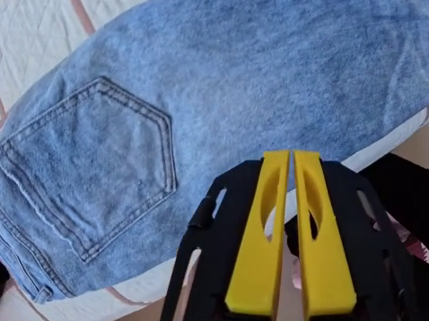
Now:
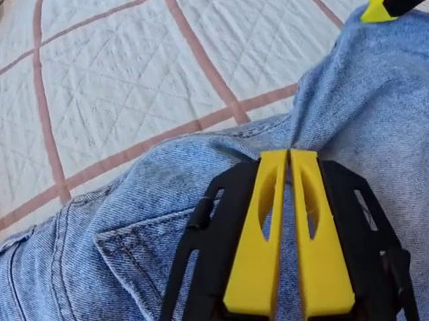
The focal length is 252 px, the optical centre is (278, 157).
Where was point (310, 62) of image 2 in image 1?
out of view
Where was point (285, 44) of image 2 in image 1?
out of view
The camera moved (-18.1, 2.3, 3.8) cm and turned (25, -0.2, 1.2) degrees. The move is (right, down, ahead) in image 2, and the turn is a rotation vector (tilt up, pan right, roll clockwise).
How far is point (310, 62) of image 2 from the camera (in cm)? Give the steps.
Same point in image 1: out of view, so can't triangulate
Depth ≈ 27.2 cm
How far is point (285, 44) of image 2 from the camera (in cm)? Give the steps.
Same point in image 1: out of view, so can't triangulate
Depth ≈ 27.3 cm
